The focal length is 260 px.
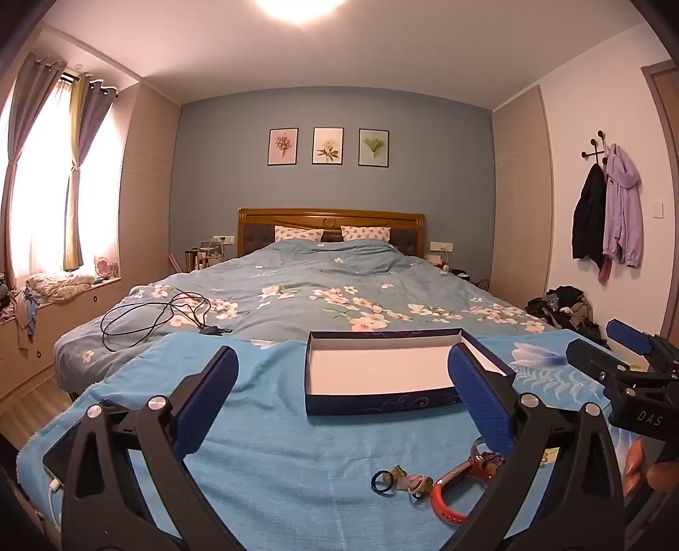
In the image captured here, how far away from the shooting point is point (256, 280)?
1174 mm

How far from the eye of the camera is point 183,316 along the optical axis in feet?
2.51

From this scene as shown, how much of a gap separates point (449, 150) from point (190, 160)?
9.201ft

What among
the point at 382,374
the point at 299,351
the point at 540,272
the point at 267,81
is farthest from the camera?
the point at 267,81

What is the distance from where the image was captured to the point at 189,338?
0.43 m

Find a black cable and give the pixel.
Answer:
(157, 316)

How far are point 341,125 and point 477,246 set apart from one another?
1891mm

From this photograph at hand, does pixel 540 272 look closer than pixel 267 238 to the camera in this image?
Yes

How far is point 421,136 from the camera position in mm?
2339

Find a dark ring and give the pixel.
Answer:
[383, 482]

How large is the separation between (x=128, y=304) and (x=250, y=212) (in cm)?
182.1

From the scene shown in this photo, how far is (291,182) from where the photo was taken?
2.42 metres

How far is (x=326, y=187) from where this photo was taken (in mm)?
2436

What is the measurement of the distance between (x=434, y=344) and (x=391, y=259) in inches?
61.03

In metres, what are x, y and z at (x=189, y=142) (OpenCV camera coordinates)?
(-1.737, -1.479, 2.312)

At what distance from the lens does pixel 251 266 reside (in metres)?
1.57

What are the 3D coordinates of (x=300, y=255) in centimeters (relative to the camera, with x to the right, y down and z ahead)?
(-31.4, -13.1, 194.1)

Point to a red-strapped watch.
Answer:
[446, 496]

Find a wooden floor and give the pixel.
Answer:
[34,407]

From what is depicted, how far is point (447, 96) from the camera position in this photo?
2186 mm

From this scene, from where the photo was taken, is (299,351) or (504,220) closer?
(299,351)
